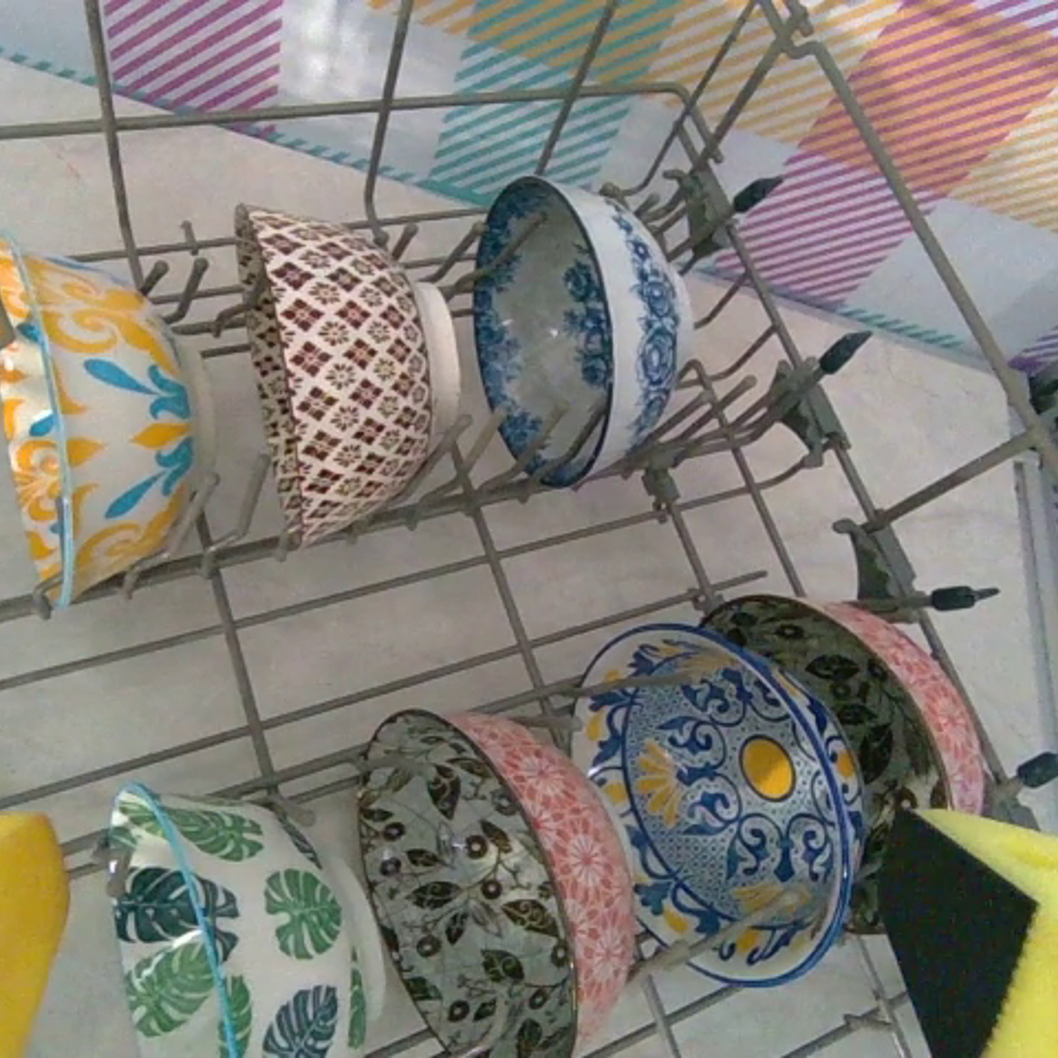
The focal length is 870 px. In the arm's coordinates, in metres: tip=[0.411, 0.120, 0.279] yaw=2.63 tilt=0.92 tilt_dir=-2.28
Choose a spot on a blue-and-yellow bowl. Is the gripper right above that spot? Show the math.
Blue-and-yellow bowl: pixel (726, 781)
Going straight down, the gripper lands at: (323, 905)
Gap right in the picture ~ 0.137 m
Gap up in the picture ~ 0.040 m
Picture right, in the arm's axes = (cos(yaw), sin(yaw)) = (cos(2.63), sin(2.63)) = (-0.872, 0.490)
Picture up, in the arm's axes = (-sin(yaw), cos(yaw)) = (-0.490, -0.872)
Move = gap right * picture right + gap up * picture up = 0.137 * (-0.872, 0.490) + 0.040 * (-0.490, -0.872) = (-0.139, 0.032) m
Goal = tip + move = (0.411, 0.120) + (-0.139, 0.032) = (0.272, 0.152) m
Distance to move = sqrt((-0.139)**2 + 0.032**2) = 0.143 m
Lined up (within 0.02 m)? 0.143 >= 0.02, so no
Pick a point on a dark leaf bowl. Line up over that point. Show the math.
Dark leaf bowl: pixel (891, 706)
Going straight down, the gripper lands at: (323, 905)
Gap right in the picture ~ 0.163 m
Gap up in the picture ~ 0.055 m
Picture right, in the arm's axes = (cos(yaw), sin(yaw)) = (cos(2.63), sin(2.63)) = (-0.872, 0.490)
Picture up, in the arm's axes = (-sin(yaw), cos(yaw)) = (-0.490, -0.872)
Move = gap right * picture right + gap up * picture up = 0.163 * (-0.872, 0.490) + 0.055 * (-0.490, -0.872) = (-0.169, 0.032) m
Goal = tip + move = (0.411, 0.120) + (-0.169, 0.032) = (0.242, 0.152) m
Distance to move = sqrt((-0.169)**2 + 0.032**2) = 0.172 m
Already lined up (within 0.02 m)? 0.172 >= 0.02, so no
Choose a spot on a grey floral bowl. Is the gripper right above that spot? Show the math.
Grey floral bowl: pixel (483, 884)
Going straight down, the gripper lands at: (323, 905)
Gap right in the picture ~ 0.066 m
Gap up in the picture ~ 0.009 m
Picture right, in the arm's axes = (cos(yaw), sin(yaw)) = (cos(2.63), sin(2.63)) = (-0.872, 0.490)
Picture up, in the arm's axes = (-sin(yaw), cos(yaw)) = (-0.490, -0.872)
Move = gap right * picture right + gap up * picture up = 0.066 * (-0.872, 0.490) + 0.009 * (-0.490, -0.872) = (-0.062, 0.024) m
Goal = tip + move = (0.411, 0.120) + (-0.062, 0.024) = (0.349, 0.144) m
Distance to move = sqrt((-0.062)**2 + 0.024**2) = 0.066 m
Lined up (within 0.02 m)? 0.066 >= 0.02, so no
